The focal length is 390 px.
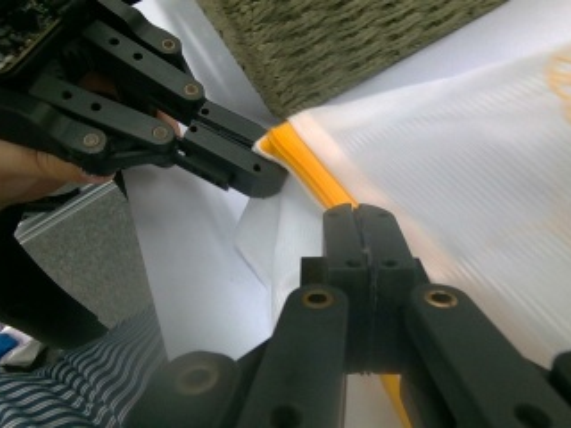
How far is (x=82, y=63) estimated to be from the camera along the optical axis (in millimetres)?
172

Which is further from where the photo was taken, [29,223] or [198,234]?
[29,223]

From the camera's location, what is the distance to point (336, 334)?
6.0 centimetres

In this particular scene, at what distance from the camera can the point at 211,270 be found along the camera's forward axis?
212 mm

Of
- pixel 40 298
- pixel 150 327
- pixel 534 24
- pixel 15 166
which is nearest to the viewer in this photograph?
pixel 15 166

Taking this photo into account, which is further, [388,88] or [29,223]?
[29,223]

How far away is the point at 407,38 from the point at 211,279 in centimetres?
18.5

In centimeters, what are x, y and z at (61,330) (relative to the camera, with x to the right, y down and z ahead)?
(-25.1, 13.2, 45.9)

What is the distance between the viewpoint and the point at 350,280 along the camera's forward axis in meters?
0.08

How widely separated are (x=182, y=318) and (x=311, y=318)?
0.500 feet

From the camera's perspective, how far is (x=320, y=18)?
20.7 centimetres

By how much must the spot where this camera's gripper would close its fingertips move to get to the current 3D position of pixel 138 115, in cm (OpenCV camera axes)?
(-7.8, -4.7, 5.2)

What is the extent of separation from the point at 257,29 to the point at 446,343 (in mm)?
188

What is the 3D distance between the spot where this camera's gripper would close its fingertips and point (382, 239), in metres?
0.02

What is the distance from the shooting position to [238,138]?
0.607ft

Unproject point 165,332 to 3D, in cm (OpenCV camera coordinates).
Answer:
(-6.0, 6.0, 20.1)

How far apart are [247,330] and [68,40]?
14.6cm

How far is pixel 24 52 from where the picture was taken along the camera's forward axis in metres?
0.15

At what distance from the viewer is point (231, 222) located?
0.22m

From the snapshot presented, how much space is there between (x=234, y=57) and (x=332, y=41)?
0.329 ft

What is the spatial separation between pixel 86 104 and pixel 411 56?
19.1 cm

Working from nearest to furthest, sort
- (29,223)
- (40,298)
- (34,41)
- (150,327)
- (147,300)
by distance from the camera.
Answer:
(34,41) → (150,327) → (40,298) → (147,300) → (29,223)

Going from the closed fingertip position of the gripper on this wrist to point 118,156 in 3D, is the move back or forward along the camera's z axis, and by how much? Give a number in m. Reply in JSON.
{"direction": "forward", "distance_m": 0.050}

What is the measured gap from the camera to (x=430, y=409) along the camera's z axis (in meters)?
0.06

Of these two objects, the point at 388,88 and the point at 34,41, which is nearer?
the point at 34,41

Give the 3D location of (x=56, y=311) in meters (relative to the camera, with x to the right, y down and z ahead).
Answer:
(-0.246, 0.105, 0.440)

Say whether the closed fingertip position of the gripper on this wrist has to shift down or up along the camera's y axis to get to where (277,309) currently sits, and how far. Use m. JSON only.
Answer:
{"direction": "down", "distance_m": 0.037}
